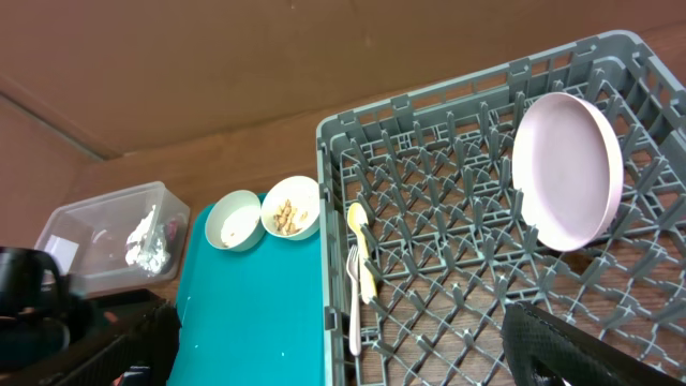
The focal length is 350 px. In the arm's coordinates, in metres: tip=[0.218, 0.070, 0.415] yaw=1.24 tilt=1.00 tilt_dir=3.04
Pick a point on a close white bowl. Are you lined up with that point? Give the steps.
Close white bowl: pixel (568, 167)
Going straight down, the gripper lands at: (450, 379)
Error right in the image ≈ 0.173 m
Error up in the image ≈ 0.215 m
Image right, in the arm's axes = (cos(yaw), sin(yaw)) = (cos(1.24), sin(1.24)) = (0.325, 0.946)
Image up, in the arm's axes = (-sin(yaw), cos(yaw)) = (-0.946, 0.325)
Move = error right × image right + error up × image up = 0.173 × (0.325, 0.946) + 0.215 × (-0.946, 0.325) = (-0.147, 0.234) m
Goal = tip + move = (0.218, 0.070) + (-0.147, 0.234) = (0.071, 0.304) m
Length of the move = √((-0.147)² + 0.234²) = 0.276 m
Lined up (within 0.02 m)? 0.276 ≥ 0.02, so no
